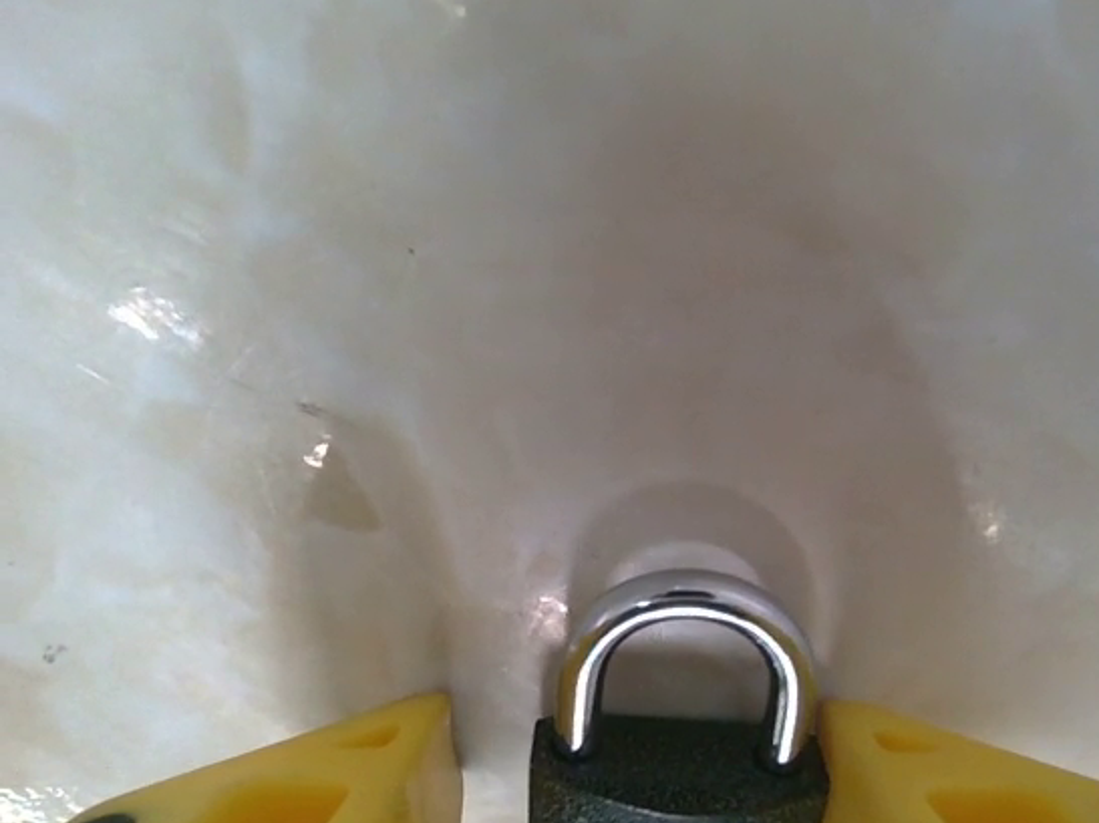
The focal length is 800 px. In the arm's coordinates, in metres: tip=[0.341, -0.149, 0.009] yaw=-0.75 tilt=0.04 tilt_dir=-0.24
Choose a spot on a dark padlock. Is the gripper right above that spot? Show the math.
Dark padlock: at (665, 819)
Where the gripper would land: (637, 738)
Gap right in the picture ≈ 0.002 m
Gap up in the picture ≈ 0.002 m
Picture right, in the arm's axes = (cos(yaw), sin(yaw)) = (cos(-0.75), sin(-0.75)) = (0.732, -0.682)
Picture up, in the arm's axes = (-sin(yaw), cos(yaw)) = (0.682, 0.732)
Move = gap right * picture right + gap up * picture up = 0.002 * (0.732, -0.682) + 0.002 * (0.682, 0.732) = (0.003, 0.000) m
New position = tip + move = (0.341, -0.149) + (0.003, 0.000) = (0.344, -0.149) m
Distance to move = sqrt(0.003^2 + 0.000^2) = 0.003 m
Lined up (within 0.02 m)? 0.003 < 0.02, so yes
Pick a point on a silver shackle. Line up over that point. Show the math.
Silver shackle: at (669, 594)
Where the gripper would land: (637, 738)
Gap right in the picture ≈ 0.003 m
Gap up in the picture ≈ 0.023 m
Picture right, in the arm's axes = (cos(yaw), sin(yaw)) = (cos(-0.75), sin(-0.75)) = (0.732, -0.682)
Picture up, in the arm's axes = (-sin(yaw), cos(yaw)) = (0.682, 0.732)
Move = gap right * picture right + gap up * picture up = 0.003 * (0.732, -0.682) + 0.023 * (0.682, 0.732) = (0.018, 0.015) m
New position = tip + move = (0.341, -0.149) + (0.018, 0.015) = (0.359, -0.134) m
Distance to move = sqrt(0.018^2 + 0.015^2) = 0.023 m
Lined up before the move (within 0.02 m)? 0.023 >= 0.02, so no
